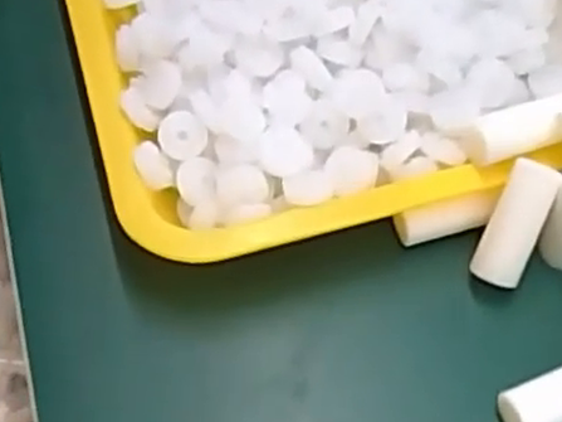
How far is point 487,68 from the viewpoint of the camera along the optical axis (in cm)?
38.1

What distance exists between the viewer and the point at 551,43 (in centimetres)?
38.6

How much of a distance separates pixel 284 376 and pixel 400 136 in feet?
0.357

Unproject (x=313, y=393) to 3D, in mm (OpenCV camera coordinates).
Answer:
(13, 70, 334)

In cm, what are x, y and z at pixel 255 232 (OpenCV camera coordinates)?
(-1.0, 0.8, 34.5)

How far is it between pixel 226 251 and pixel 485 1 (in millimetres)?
159

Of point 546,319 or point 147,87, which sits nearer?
point 546,319

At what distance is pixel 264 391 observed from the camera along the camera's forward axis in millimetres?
340

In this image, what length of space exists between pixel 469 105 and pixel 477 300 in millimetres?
86

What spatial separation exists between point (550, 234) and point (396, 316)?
74mm

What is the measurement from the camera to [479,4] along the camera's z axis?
37.9 cm

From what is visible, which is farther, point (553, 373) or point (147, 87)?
point (147, 87)

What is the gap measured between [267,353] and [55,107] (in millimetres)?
173

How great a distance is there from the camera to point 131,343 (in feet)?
1.216

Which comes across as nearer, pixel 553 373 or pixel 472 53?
pixel 553 373

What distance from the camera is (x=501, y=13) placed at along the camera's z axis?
380 millimetres

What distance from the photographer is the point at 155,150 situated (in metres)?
0.371

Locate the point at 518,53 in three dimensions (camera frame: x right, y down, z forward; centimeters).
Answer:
(10.5, -7.0, 38.3)

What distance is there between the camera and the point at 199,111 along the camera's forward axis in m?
0.375

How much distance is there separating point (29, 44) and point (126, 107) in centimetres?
10.1

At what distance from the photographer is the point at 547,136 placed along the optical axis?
35.1 centimetres
